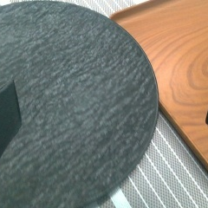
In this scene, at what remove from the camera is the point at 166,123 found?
19.1 cm

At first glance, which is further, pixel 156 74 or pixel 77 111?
pixel 156 74

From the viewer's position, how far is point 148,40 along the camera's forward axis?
0.754ft

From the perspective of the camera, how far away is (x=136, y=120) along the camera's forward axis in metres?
0.163

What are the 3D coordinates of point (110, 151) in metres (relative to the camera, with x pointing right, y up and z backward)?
(0.005, -0.038, -0.150)

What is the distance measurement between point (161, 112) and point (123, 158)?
72 mm

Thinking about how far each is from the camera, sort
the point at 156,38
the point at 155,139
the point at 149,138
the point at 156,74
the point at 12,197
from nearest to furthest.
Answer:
the point at 12,197 → the point at 149,138 → the point at 155,139 → the point at 156,74 → the point at 156,38

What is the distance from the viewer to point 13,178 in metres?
0.133

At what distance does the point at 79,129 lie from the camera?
0.158m

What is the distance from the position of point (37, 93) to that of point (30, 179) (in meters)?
0.075

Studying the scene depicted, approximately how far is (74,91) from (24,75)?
50 mm

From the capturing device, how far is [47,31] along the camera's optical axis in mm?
199

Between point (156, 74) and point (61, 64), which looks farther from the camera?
point (156, 74)

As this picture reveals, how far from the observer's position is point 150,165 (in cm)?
17.0

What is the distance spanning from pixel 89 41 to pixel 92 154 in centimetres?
11.9

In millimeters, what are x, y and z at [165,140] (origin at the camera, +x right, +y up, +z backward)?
(60, -36, -183)

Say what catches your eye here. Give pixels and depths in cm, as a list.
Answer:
- slate plate [47, 94]: 17.1 cm

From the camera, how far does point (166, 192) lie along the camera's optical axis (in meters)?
0.163
